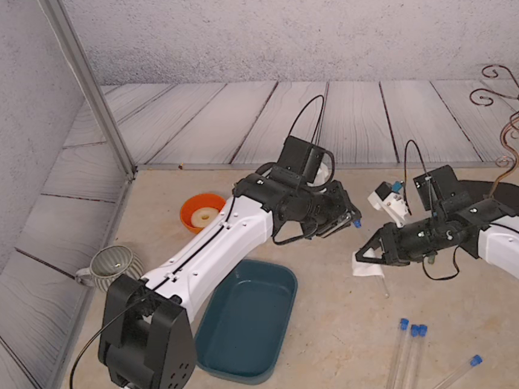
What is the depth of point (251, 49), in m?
1.019
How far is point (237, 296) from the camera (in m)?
0.977
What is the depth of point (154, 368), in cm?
47.6
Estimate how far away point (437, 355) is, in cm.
90.3
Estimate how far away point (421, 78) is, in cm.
107.3
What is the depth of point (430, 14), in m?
0.959
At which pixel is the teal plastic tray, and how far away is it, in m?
(243, 327), 0.940 m
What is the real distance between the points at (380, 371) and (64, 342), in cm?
66.4
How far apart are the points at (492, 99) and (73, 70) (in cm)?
90.2
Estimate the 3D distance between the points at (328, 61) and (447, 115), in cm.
34.0
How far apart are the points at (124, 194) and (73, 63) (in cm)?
37.1
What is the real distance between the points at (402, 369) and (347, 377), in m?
0.107
